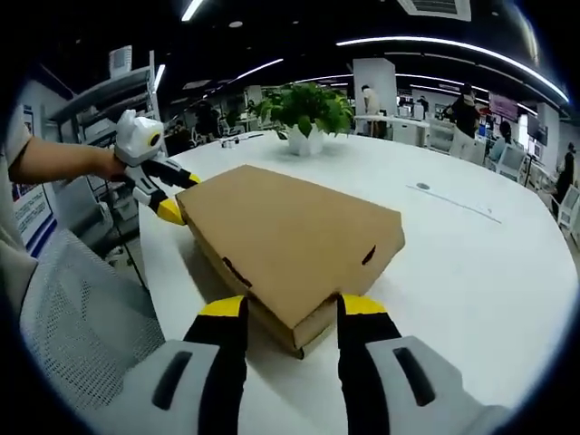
Input: Camera-to-surface at x=207, y=207 range, in cm?
Output: 21.0 centimeters
Input: How far from the camera would you say the surface at x=311, y=335 is, in cm?
Output: 11.0 centimeters
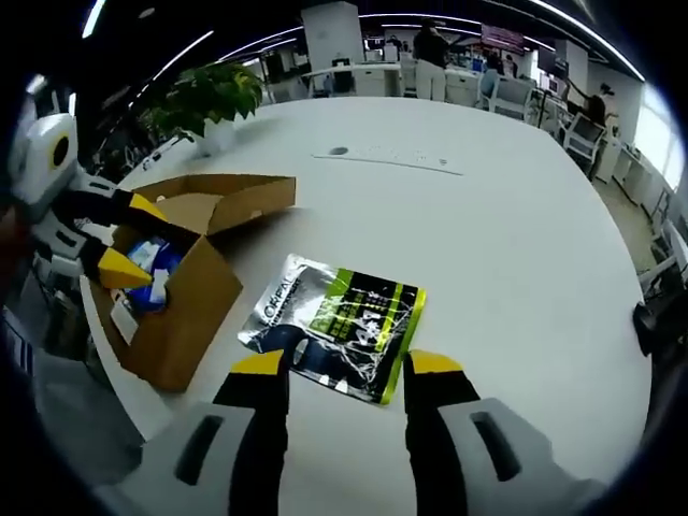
Input: Camera-to-surface at x=522, y=297 range, in cm?
Output: 19.5 centimeters
Input: How far from the camera would you say the surface at x=280, y=113 is, in cm?
Output: 78.3 centimeters
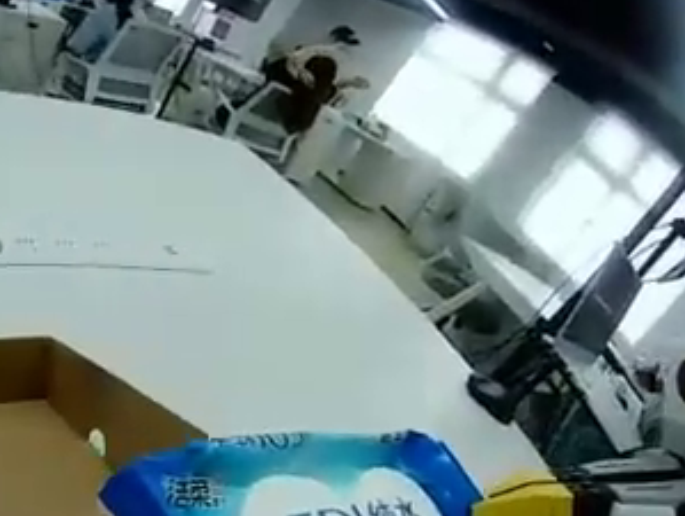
Input: Camera-to-surface at x=411, y=175 range, in cm?
Output: 487.8 centimeters
Input: How far from the camera would you say the surface at x=599, y=124 is, in cm?
Output: 401.6 centimeters
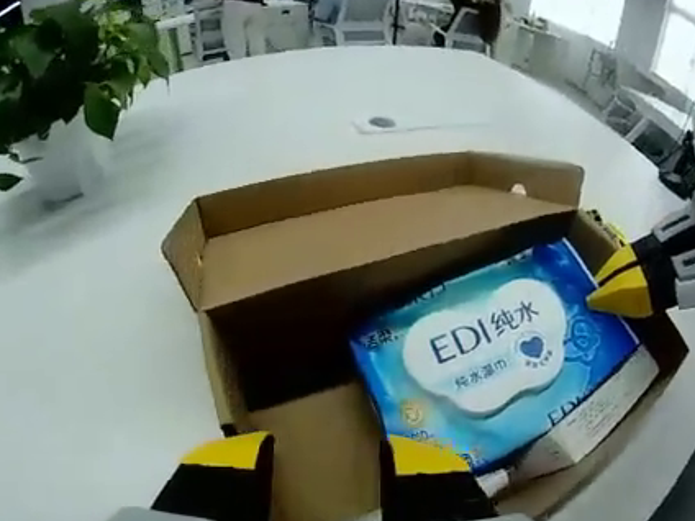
Input: Camera-to-surface at x=594, y=215 range, in cm?
Output: 38.8 centimeters
Input: How far from the camera would you say the surface at x=577, y=36 is, in cm?
Output: 289.8 centimeters
